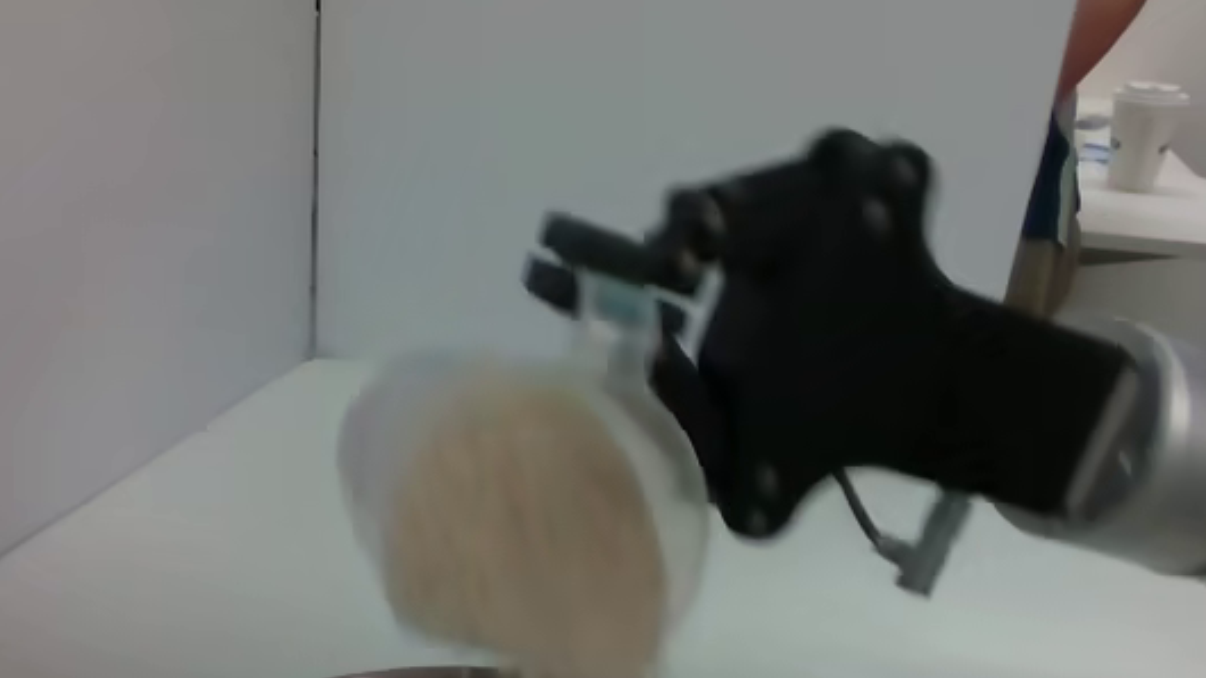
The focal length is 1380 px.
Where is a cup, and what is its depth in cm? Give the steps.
Location: (1147, 108)
Opposite edges: (1140, 191), (1154, 82)
Apparent span = √((1154 − 1140)² + (191 − 82)²) = 110 px
Physical span ≈ 12.7 cm
Distance = focal length × physical span / apparent span = 1380 × 12.7 / 110 = 159.3 cm
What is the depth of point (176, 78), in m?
0.653
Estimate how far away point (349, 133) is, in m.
0.808
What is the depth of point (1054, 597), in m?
0.639
